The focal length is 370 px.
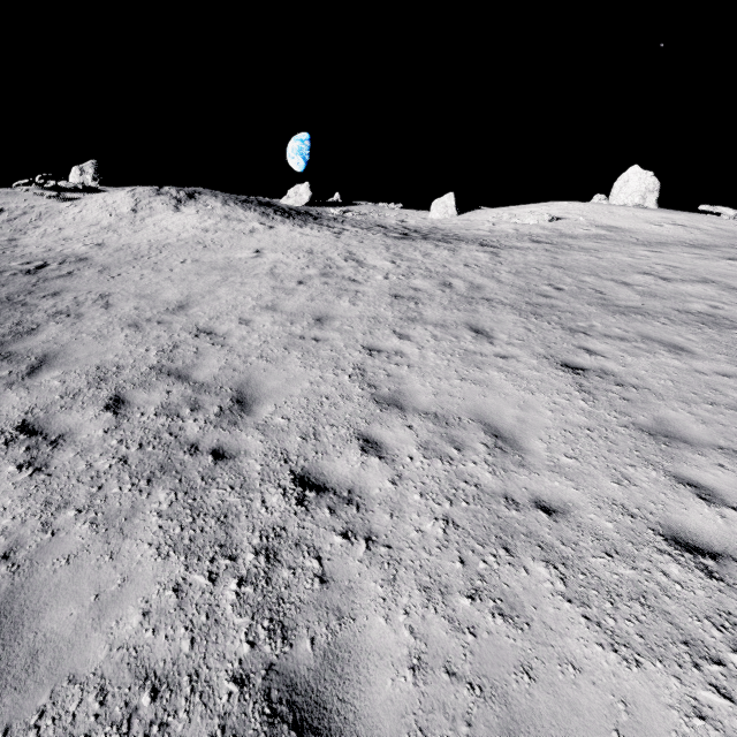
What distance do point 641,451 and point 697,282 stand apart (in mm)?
11943

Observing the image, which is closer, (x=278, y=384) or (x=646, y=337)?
(x=278, y=384)

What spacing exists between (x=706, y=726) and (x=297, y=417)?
5005 millimetres

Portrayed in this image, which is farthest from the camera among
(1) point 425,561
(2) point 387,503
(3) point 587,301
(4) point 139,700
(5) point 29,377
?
(3) point 587,301

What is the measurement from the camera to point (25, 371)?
6672mm

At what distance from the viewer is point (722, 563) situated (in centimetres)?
362

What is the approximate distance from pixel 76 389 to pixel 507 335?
8767 mm

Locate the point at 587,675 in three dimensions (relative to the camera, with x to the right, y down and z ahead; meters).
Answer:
(1.66, 2.32, 2.78)

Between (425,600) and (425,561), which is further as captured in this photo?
(425,561)

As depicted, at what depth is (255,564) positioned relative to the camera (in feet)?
11.6

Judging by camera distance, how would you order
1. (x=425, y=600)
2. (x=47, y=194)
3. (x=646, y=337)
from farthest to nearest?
(x=47, y=194) > (x=646, y=337) > (x=425, y=600)

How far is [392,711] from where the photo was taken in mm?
2578

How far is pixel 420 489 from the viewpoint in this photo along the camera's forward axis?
14.6 ft

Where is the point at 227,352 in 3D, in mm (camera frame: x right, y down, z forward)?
(-3000, -331, 7836)

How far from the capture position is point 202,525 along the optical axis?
3904mm

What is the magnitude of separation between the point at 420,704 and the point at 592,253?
68.1 feet

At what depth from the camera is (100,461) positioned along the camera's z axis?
15.4ft

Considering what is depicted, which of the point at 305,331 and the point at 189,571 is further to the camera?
the point at 305,331

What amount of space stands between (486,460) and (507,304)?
23.9 feet

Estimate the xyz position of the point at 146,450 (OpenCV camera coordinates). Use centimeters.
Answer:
(-296, 110, 492)

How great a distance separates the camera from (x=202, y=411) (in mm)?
5816

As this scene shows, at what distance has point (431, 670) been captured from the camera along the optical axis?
279 cm

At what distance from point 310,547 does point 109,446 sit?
3235 mm
